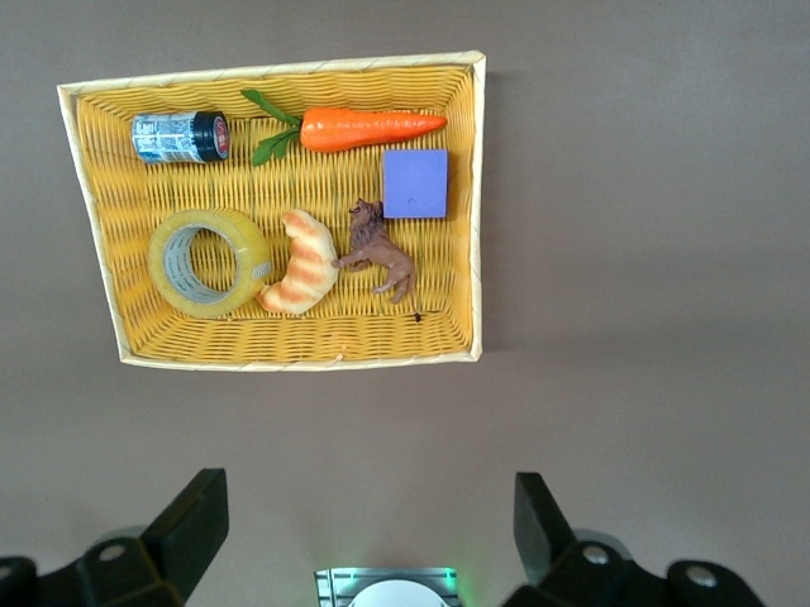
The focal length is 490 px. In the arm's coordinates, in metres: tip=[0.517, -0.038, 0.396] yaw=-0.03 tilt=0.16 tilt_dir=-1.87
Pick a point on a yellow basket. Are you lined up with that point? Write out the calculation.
Yellow basket: pixel (292, 71)
Going straight down, the gripper lands at: (409, 270)
Gap right in the picture ≈ -0.101 m
Gap up in the picture ≈ 0.188 m
Picture right, in the arm's axes = (cos(yaw), sin(yaw)) = (cos(-0.03), sin(-0.03)) = (1.000, -0.030)
Picture up, in the arm's axes = (-sin(yaw), cos(yaw)) = (0.030, 1.000)
Move = gap right × picture right + gap up × picture up = -0.101 × (1.000, -0.030) + 0.188 × (0.030, 1.000) = (-0.095, 0.191) m
New position = tip + move = (0.517, -0.038) + (-0.095, 0.191) = (0.422, 0.153) m
Length of the move = √((-0.095)² + 0.191²) = 0.213 m
Lined up (within 0.02 m)? 0.213 ≥ 0.02, so no
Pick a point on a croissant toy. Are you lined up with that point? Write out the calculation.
Croissant toy: pixel (300, 263)
Going straight down, the gripper lands at: (409, 270)
Gap right in the picture ≈ -0.113 m
Gap up in the picture ≈ 0.009 m
Picture right, in the arm's axes = (cos(yaw), sin(yaw)) = (cos(-0.03), sin(-0.03)) = (1.000, -0.030)
Picture up, in the arm's axes = (-sin(yaw), cos(yaw)) = (0.030, 1.000)
Move = gap right × picture right + gap up × picture up = -0.113 × (1.000, -0.030) + 0.009 × (0.030, 1.000) = (-0.113, 0.012) m
New position = tip + move = (0.517, -0.038) + (-0.113, 0.012) = (0.404, -0.026) m
Length of the move = √((-0.113)² + 0.012²) = 0.114 m
Lined up (within 0.02 m)? 0.114 ≥ 0.02, so no
